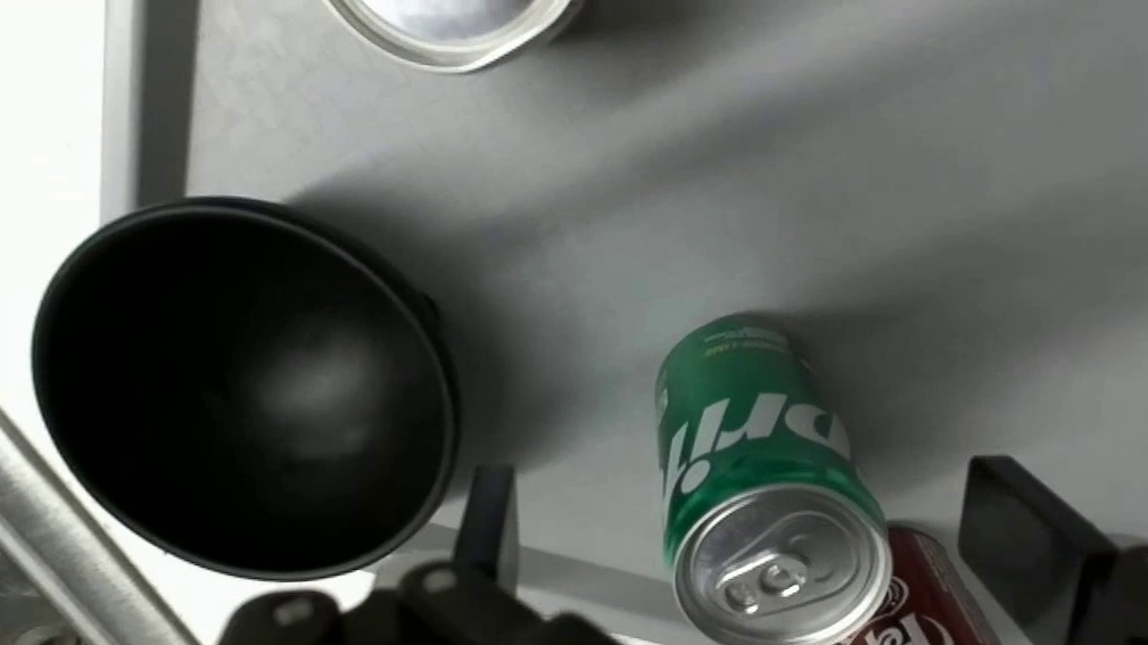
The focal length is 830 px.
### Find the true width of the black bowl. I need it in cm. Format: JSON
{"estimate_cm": 12.1}

